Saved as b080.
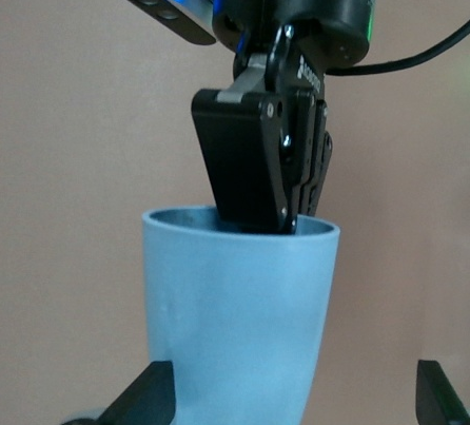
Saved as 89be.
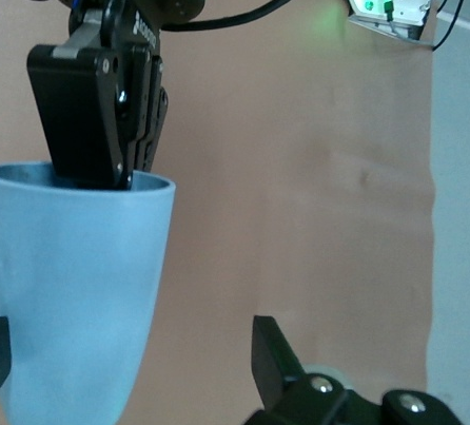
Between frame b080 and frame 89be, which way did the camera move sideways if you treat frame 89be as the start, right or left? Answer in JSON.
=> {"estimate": "left"}
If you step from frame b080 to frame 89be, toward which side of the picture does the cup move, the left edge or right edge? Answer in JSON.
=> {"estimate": "left edge"}
